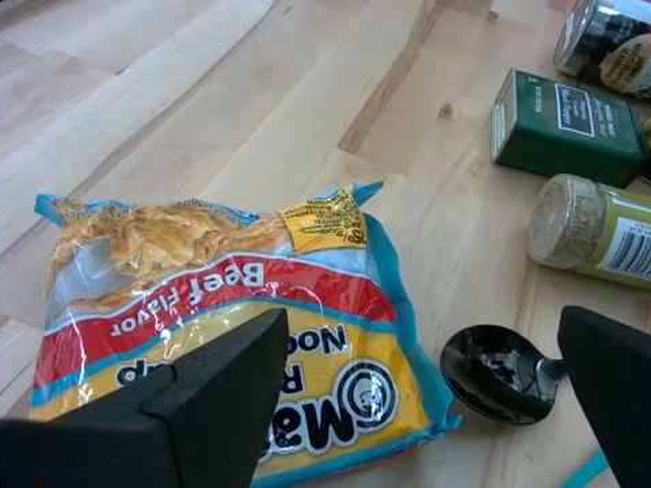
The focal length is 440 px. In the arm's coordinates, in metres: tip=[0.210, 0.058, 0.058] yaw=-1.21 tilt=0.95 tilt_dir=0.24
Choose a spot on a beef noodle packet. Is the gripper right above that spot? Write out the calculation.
Beef noodle packet: pixel (219, 319)
Going straight down, the gripper lands at: (393, 381)
Gap right in the picture ≈ -0.057 m
Gap up in the picture ≈ 0.013 m
Picture right, in the arm's axes = (cos(yaw), sin(yaw)) = (cos(-1.21), sin(-1.21)) = (0.353, -0.936)
Picture up, in the arm's axes = (-sin(yaw), cos(yaw)) = (0.936, 0.353)
Move = gap right × picture right + gap up × picture up = -0.057 × (0.353, -0.936) + 0.013 × (0.936, 0.353) = (-0.008, 0.058) m
New position = tip + move = (0.210, 0.058) + (-0.008, 0.058) = (0.202, 0.116) m
Distance to move = √((-0.008)² + 0.058²) = 0.059 m
Lined up (within 0.02 m)? 0.059 ≥ 0.02, so no
